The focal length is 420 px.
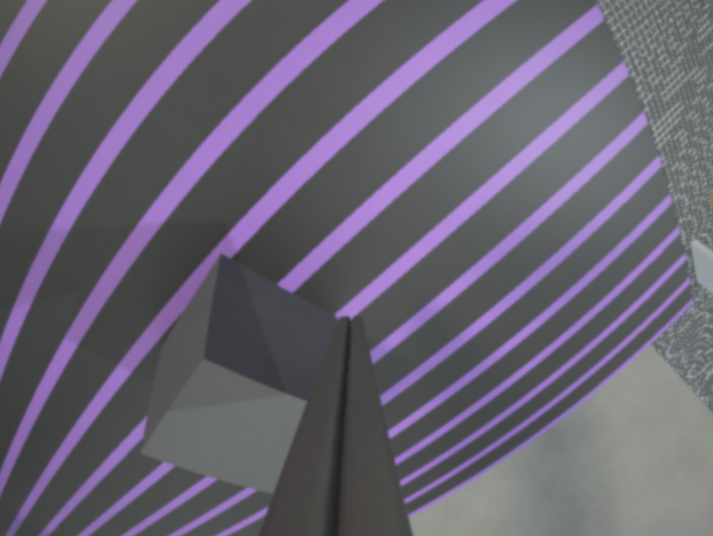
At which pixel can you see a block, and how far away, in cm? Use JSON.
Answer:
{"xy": [235, 378], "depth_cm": 10.0}

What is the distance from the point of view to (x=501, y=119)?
0.423 ft

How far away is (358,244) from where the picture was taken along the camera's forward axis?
0.477 feet

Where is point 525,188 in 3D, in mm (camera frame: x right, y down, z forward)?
(63, -30, 145)

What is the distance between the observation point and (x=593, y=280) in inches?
7.07

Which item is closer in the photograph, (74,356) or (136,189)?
(136,189)

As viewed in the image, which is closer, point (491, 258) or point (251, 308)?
point (251, 308)

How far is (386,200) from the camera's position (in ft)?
0.45

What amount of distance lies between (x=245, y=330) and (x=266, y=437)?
0.03 m

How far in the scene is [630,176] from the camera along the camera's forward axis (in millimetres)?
151

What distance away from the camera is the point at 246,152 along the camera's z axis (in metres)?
0.12

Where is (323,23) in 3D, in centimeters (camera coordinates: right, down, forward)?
(-1.1, -6.9, 10.4)

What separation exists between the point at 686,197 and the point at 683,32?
2.001 ft

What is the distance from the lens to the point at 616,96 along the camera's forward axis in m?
0.13

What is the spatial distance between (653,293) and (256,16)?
9.40 inches

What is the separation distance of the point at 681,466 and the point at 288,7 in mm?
579

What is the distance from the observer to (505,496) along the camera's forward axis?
1.662ft
